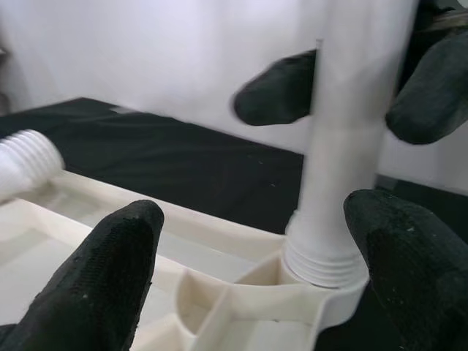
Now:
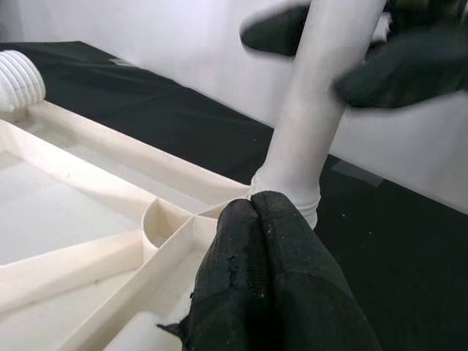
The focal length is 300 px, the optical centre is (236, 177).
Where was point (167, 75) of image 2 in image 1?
[166, 114]
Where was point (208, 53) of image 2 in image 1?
[201, 86]
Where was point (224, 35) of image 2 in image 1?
[213, 67]
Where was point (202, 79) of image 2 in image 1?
[200, 112]
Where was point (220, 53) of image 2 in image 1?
[213, 84]
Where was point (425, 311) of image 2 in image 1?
out of view
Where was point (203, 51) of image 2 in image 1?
[197, 86]
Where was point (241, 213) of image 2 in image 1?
on the gripper
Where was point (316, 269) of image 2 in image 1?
on the gripper
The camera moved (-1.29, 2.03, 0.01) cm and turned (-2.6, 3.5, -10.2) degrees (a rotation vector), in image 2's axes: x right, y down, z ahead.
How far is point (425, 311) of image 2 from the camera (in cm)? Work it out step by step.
Match in image 1: out of view, so can't triangulate
Estimated depth ≈ 22.3 cm
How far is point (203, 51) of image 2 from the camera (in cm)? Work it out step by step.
Match in image 1: (197, 86)
Lens distortion: small
Without the rotation = (197, 86) rotated by (2.6, -3.5, 10.2) degrees = (196, 63)
Shift in y = 63 - 51 = 12 px
Pixels from centre = 63 - 177 = -114 px
Depth = (focal length · move down - pixels from centre · move ahead) / shift = (300 · 2.03 - (-114) · 0.01) / 12 = (609 - (-1.14)) / 12 = 610.14 / 12 = 50.8 cm
